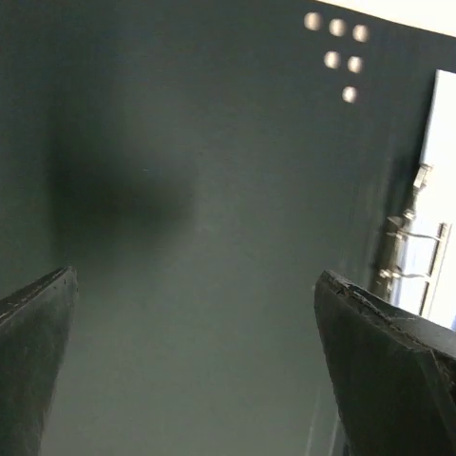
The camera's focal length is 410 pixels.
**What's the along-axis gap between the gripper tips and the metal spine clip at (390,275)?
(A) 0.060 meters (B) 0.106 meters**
(A)

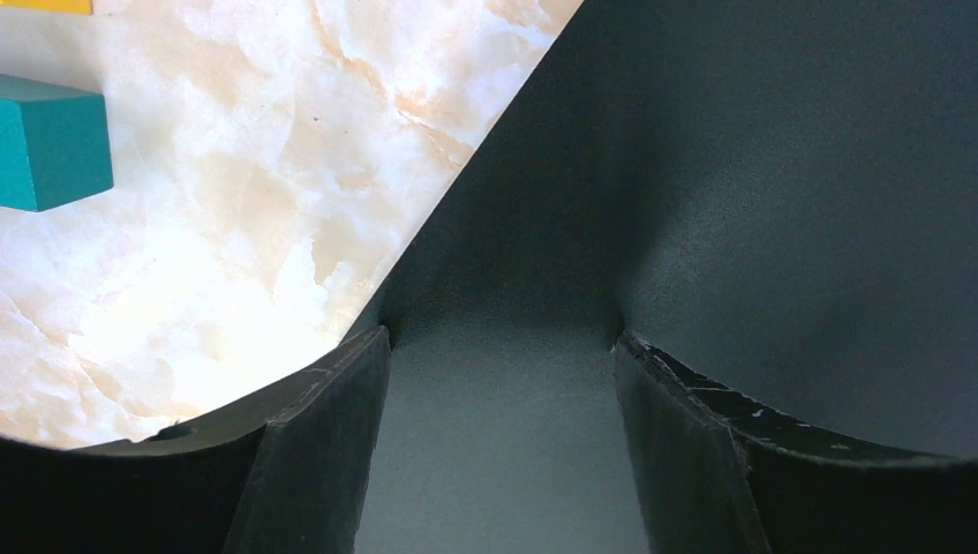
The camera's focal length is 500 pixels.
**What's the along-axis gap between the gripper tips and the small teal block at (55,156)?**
0.014 meters

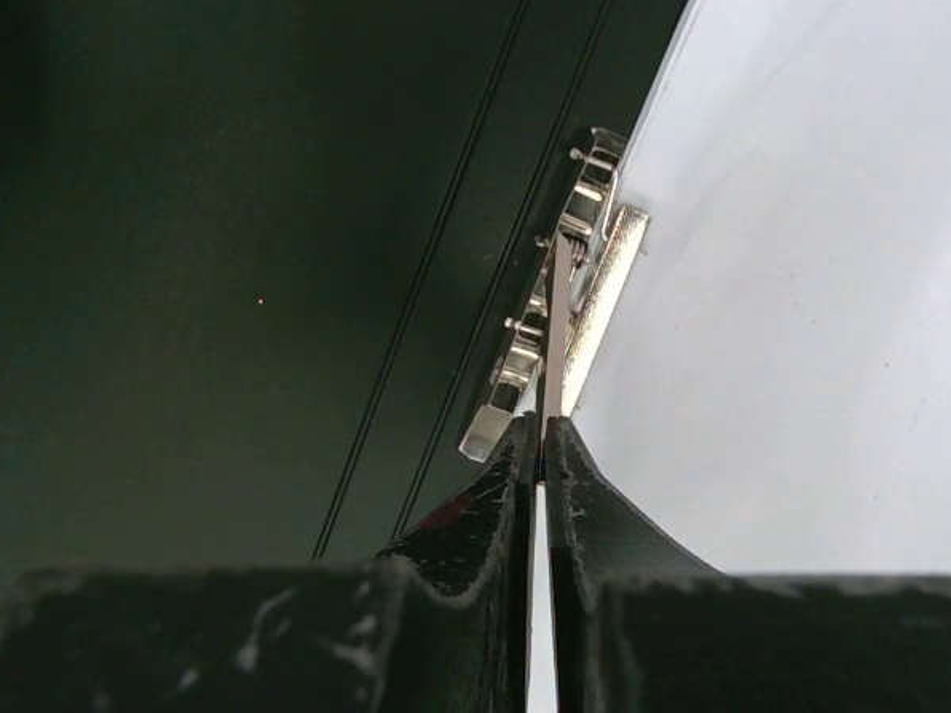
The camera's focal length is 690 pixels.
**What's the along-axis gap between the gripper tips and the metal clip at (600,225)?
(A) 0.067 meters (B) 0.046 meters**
(A)

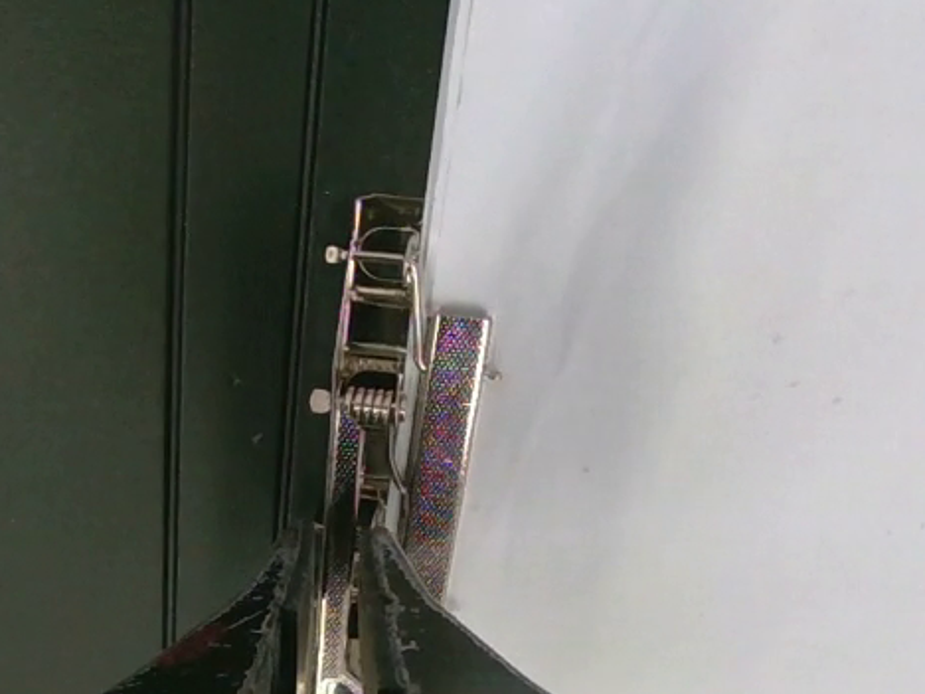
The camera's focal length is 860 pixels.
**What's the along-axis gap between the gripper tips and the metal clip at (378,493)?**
0.008 meters

